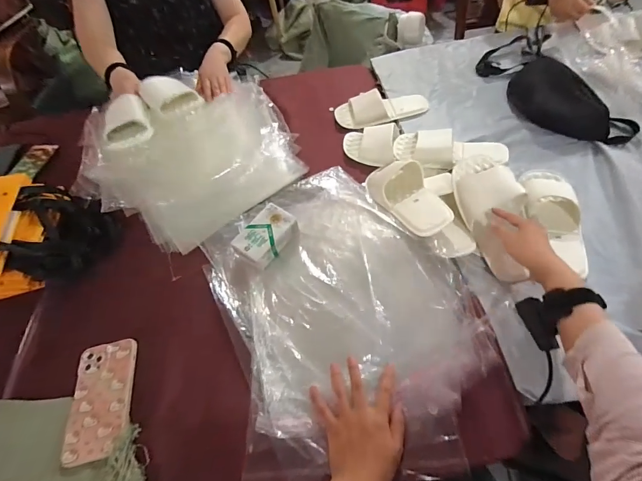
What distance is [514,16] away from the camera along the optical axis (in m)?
1.100

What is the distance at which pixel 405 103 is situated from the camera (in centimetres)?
83.1

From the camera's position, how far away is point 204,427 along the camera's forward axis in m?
0.514

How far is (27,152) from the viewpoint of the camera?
884 mm

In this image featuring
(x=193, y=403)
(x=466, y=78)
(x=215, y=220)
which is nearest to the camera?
(x=193, y=403)

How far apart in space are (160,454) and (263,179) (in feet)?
1.647

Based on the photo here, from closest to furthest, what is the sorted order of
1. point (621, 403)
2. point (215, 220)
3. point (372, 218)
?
point (621, 403) < point (372, 218) < point (215, 220)

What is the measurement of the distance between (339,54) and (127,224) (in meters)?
1.001

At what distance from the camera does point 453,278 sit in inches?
21.56

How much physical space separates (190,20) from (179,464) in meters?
1.076

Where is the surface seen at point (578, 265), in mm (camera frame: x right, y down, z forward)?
(416, 40, 536)

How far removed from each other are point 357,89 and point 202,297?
2.303ft

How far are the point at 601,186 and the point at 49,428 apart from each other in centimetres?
96.4

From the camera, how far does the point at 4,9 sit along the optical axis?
1.325 meters

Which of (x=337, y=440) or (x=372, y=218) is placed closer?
(x=337, y=440)

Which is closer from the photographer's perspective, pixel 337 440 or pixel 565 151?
pixel 337 440

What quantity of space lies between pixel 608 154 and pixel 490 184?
286 mm

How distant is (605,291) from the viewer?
0.513m

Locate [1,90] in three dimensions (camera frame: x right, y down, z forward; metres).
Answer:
(-1.146, -0.544, 1.361)

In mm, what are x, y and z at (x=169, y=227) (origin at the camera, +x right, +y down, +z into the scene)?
(-286, -26, 697)

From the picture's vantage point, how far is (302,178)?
2.418 feet

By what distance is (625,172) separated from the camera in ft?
2.006

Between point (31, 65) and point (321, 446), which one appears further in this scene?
point (31, 65)
